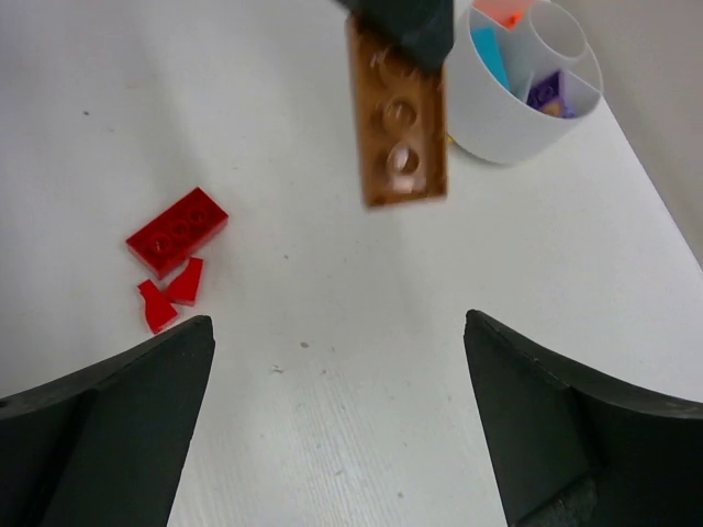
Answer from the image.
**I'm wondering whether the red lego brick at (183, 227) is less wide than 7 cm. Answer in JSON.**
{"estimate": true}

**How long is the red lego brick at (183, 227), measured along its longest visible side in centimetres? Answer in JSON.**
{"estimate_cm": 6.5}

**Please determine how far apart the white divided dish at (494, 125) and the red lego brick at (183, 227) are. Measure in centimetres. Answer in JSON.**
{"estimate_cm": 27.2}

